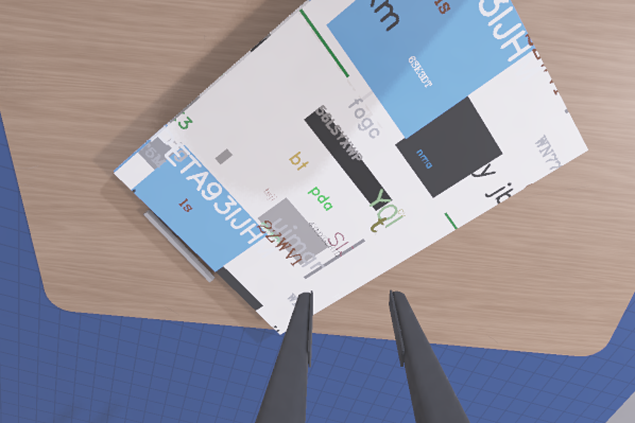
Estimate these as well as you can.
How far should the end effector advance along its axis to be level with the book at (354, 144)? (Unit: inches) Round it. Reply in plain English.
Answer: The fingertips would come level with the book at (354, 144) after a forward move of 5 inches.
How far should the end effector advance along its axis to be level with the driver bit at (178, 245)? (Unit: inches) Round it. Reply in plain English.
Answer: The fingertips would come level with the driver bit at (178, 245) after a forward move of 5 inches.
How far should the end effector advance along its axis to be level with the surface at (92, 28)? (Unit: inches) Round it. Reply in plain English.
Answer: The fingertips would come level with the surface at (92, 28) after a forward move of 5 inches.
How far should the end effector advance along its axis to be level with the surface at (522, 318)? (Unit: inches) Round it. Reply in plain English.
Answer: The fingertips would come level with the surface at (522, 318) after a forward move of 5 inches.
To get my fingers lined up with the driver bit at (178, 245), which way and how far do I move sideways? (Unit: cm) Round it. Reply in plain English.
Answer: Lining my fingers up with the driver bit at (178, 245) takes a sideways move of 9 centimetres to the left.
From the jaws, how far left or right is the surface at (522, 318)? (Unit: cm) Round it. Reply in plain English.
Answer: Measured sideways from the fingers, the position of the surface at (522, 318) is 12 centimetres to the right.
